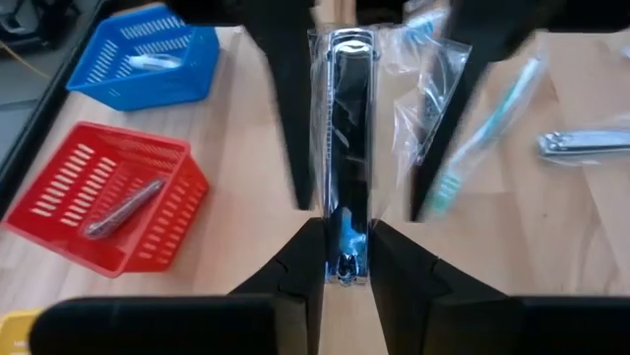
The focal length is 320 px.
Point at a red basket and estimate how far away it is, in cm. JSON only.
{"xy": [108, 161], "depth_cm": 33.6}
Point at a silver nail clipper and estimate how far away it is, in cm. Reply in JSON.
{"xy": [574, 143], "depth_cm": 22.4}
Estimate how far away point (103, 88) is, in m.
0.336
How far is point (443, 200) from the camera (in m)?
0.231
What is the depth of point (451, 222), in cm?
23.2
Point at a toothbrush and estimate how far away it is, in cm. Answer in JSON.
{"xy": [490, 131], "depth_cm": 24.9}
